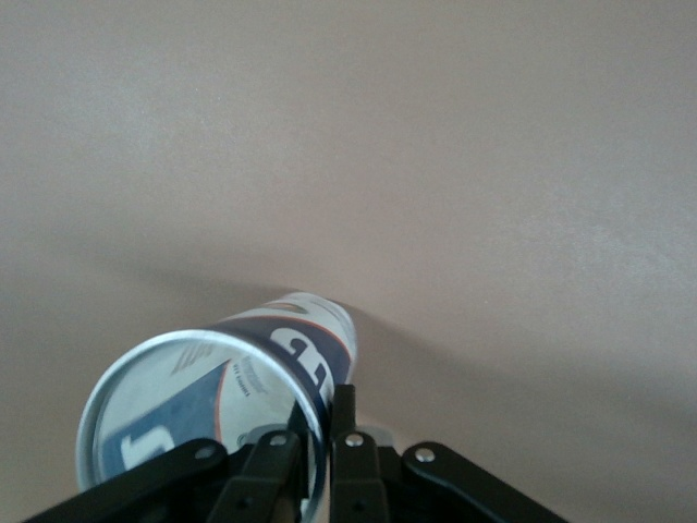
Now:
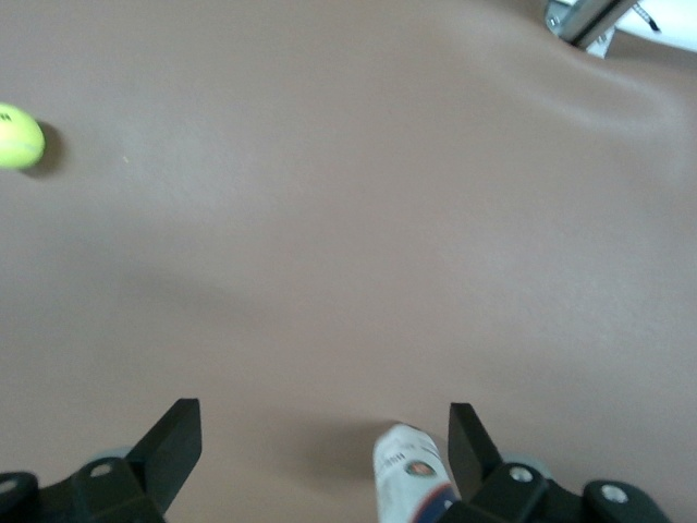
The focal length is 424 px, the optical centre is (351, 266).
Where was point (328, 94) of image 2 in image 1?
out of view
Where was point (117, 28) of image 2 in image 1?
out of view
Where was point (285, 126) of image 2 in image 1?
out of view
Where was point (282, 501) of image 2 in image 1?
hidden
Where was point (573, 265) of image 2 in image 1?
[576, 30]
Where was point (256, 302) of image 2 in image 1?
[100, 131]
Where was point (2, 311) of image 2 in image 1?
out of view
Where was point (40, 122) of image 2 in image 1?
out of view
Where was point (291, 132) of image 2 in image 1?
out of view
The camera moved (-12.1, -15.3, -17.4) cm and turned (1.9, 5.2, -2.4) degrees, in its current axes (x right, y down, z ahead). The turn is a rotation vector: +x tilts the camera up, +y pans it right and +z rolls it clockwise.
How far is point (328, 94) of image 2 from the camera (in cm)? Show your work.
Match in image 1: out of view, so can't triangulate
Estimated depth ≈ 49.8 cm
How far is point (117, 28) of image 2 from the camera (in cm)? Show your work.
Match in image 1: out of view, so can't triangulate
Estimated depth ≈ 50.2 cm
